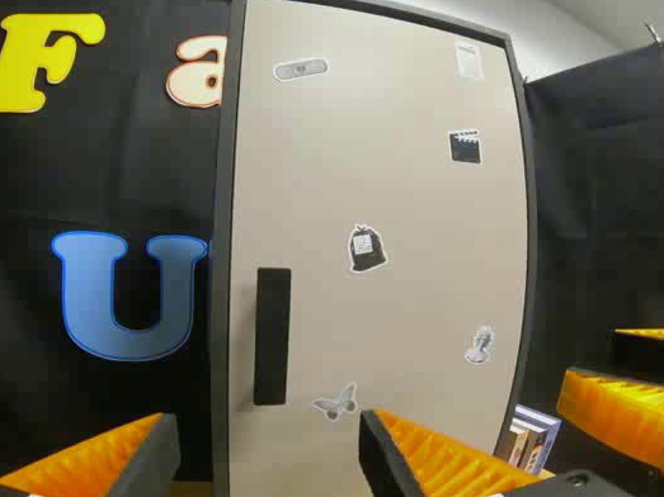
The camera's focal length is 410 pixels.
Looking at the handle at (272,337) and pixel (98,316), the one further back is pixel (98,316).
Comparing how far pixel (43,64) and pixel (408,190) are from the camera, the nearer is pixel (408,190).
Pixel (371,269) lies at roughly 16.1 in from the camera.
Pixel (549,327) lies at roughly 42.7 in from the camera.
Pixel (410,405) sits 16.8 in from the camera.
